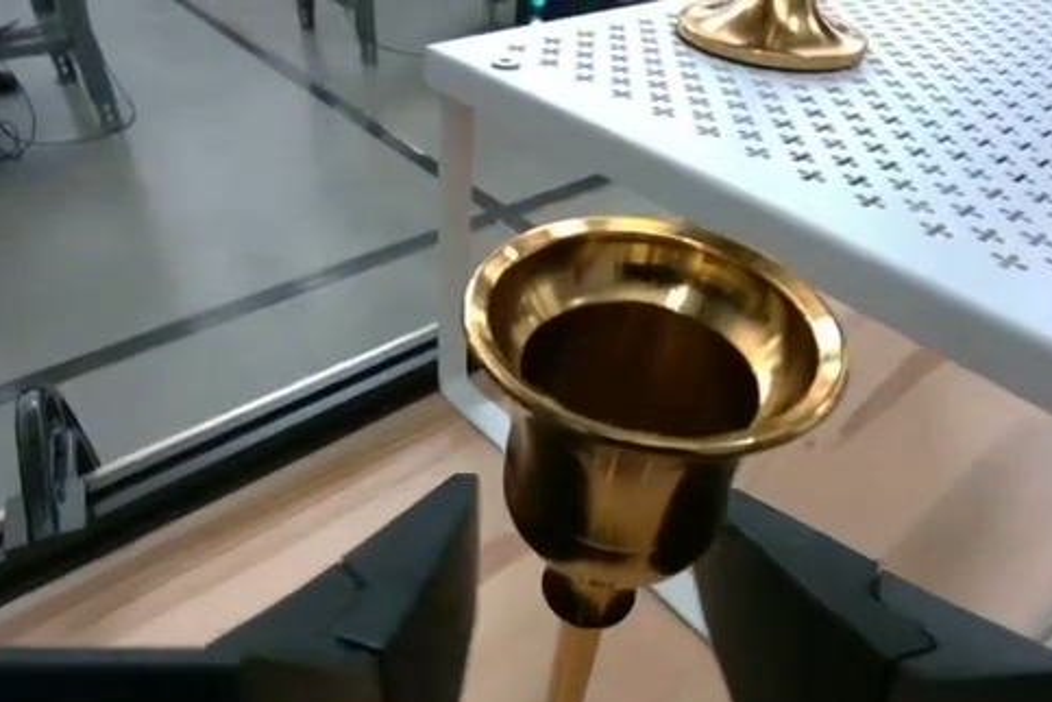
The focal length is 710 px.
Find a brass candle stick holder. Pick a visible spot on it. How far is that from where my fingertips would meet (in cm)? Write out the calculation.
Where the fingertips would meet: pixel (589, 521), depth: about 11.0 cm
Brass candle stick holder: pixel (772, 33), depth: about 25.3 cm
Forward = object depth - fingertip depth = 25.3 - 11.0 = 14.3 cm
Right of the fingertips: about 8.0 cm
Down from the fingertips: about -15.1 cm
Straight-line distance = sqrt(forward^2 + right^2 + down^2) = sqrt(14.3^2 + 8.0^2 + (-15.1)^2) = 22.3 cm
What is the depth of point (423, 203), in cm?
239.1
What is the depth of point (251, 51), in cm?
344.3
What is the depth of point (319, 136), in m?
2.76
